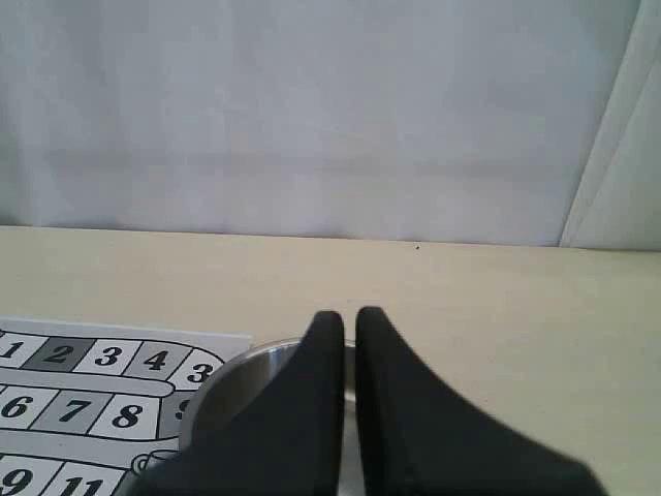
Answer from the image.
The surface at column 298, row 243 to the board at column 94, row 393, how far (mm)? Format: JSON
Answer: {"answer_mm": 331}
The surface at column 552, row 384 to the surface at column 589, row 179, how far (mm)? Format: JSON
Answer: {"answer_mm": 304}
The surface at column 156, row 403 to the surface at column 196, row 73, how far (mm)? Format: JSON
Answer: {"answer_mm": 379}
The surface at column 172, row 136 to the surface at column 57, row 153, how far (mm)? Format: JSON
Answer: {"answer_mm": 159}
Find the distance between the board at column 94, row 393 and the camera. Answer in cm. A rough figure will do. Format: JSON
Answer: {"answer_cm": 43}
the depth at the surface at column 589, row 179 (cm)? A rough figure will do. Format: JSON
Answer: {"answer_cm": 64}
